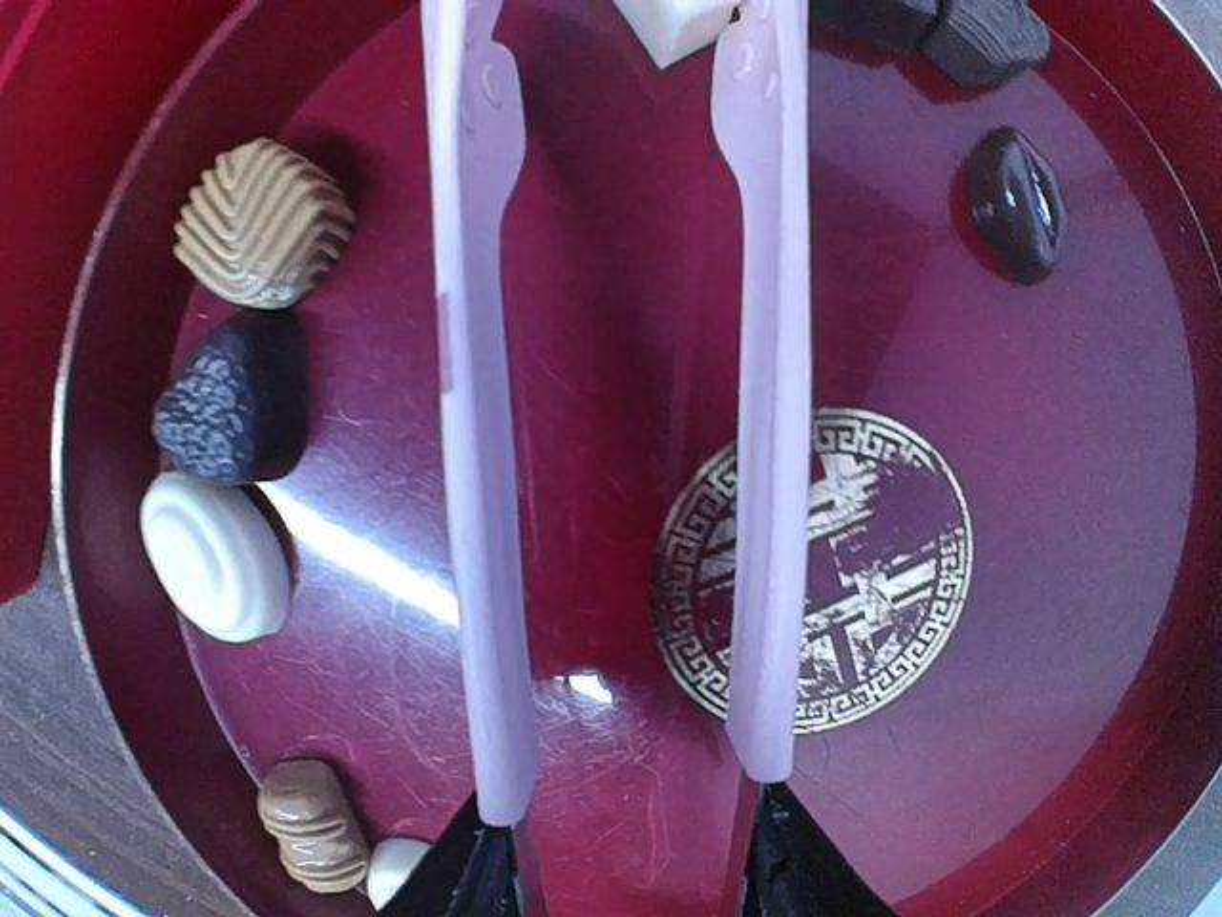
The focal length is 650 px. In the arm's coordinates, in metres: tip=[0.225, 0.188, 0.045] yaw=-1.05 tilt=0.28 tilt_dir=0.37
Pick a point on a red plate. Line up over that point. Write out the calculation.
Red plate: pixel (1012, 784)
Where the gripper would land: (622, 699)
Gap right in the picture ~ 0.105 m
Gap up in the picture ~ -0.043 m
Picture right, in the arm's axes = (cos(yaw), sin(yaw)) = (cos(-1.05), sin(-1.05)) = (0.498, -0.867)
Picture up, in the arm's axes = (-sin(yaw), cos(yaw)) = (0.867, 0.498)
Move = gap right * picture right + gap up * picture up = 0.105 * (0.498, -0.867) + (-0.043) * (0.867, 0.498) = (0.015, -0.112) m
Target = tip + move = (0.225, 0.188) + (0.015, -0.112) = (0.240, 0.076) m
Distance to move = sqrt(0.015**2 + (-0.112)**2) = 0.113 m
Lined up before the move (within 0.02 m)? 0.113 >= 0.02, so no
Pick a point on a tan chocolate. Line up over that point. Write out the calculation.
Tan chocolate: pixel (264, 224)
Where the gripper would land: (622, 699)
Gap right in the picture ~ -0.058 m
Gap up in the picture ~ 0.092 m
Picture right, in the arm's axes = (cos(yaw), sin(yaw)) = (cos(-1.05), sin(-1.05)) = (0.498, -0.867)
Picture up, in the arm's axes = (-sin(yaw), cos(yaw)) = (0.867, 0.498)
Move = gap right * picture right + gap up * picture up = -0.058 * (0.498, -0.867) + 0.092 * (0.867, 0.498) = (0.051, 0.096) m
Target = tip + move = (0.225, 0.188) + (0.051, 0.096) = (0.276, 0.284) m
Distance to move = sqrt(0.051**2 + 0.096**2) = 0.109 m
Lined up before the move (within 0.02 m)? 0.109 >= 0.02, so no
